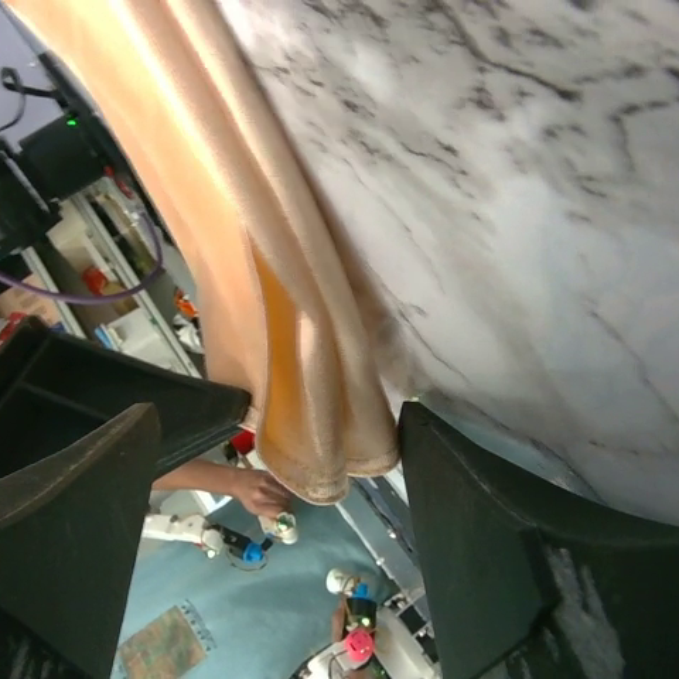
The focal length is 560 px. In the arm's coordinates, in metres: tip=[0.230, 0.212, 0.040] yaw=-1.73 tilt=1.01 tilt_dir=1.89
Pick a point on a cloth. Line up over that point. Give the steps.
Cloth: pixel (169, 78)
Spot straight below the gripper: (297, 401)
Gap right in the picture ≈ -0.059 m
Gap up in the picture ≈ 0.057 m
Picture right, in the arm's axes = (cos(yaw), sin(yaw)) = (cos(-1.73), sin(-1.73)) = (-0.159, -0.987)
Picture up, in the arm's axes = (-sin(yaw), cos(yaw)) = (0.987, -0.159)
Move = gap right × picture right + gap up × picture up = -0.059 × (-0.159, -0.987) + 0.057 × (0.987, -0.159) = (0.066, 0.049) m
Goal = tip + move = (0.230, 0.212) + (0.066, 0.049) = (0.296, 0.261) m
Distance to move = √(0.066² + 0.049²) = 0.082 m
Lined up already (within 0.02 m)? 0.082 ≥ 0.02, so no
